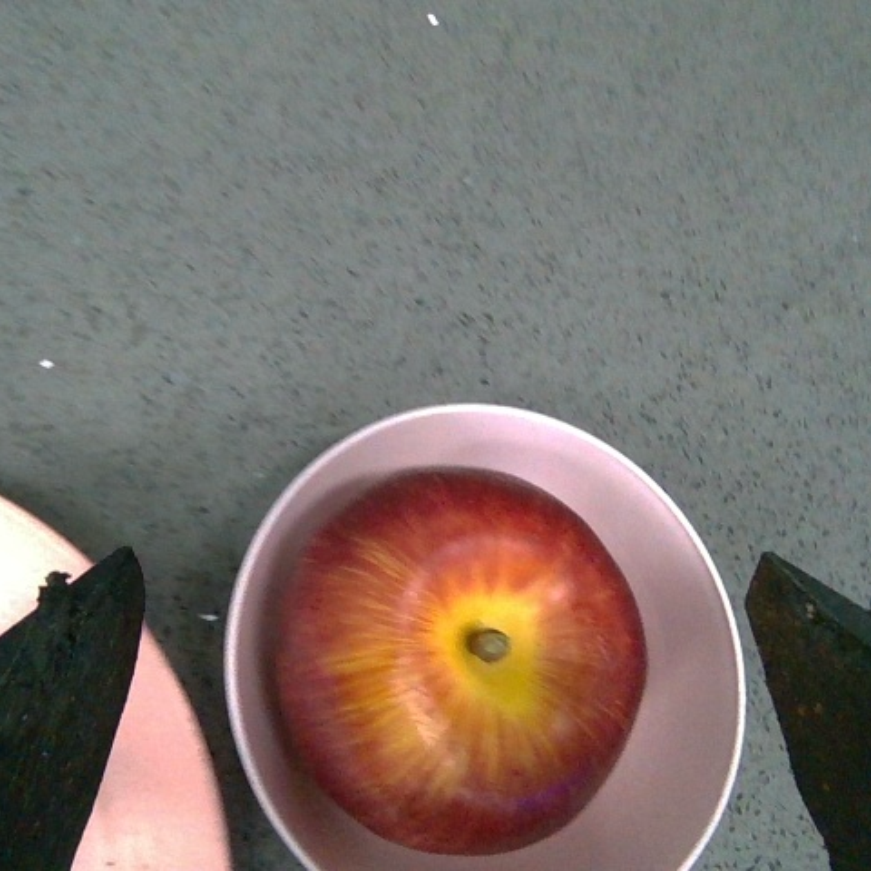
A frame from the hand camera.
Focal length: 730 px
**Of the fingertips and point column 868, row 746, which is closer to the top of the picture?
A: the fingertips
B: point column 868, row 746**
A

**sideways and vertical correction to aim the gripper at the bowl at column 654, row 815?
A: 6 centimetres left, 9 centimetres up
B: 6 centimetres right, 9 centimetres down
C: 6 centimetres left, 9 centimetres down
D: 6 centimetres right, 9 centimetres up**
B

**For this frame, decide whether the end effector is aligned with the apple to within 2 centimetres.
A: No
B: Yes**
A

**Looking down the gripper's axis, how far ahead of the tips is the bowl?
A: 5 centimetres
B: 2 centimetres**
B

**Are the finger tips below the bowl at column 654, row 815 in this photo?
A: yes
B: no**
B

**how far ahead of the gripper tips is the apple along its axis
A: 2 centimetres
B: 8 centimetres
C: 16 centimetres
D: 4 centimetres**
A

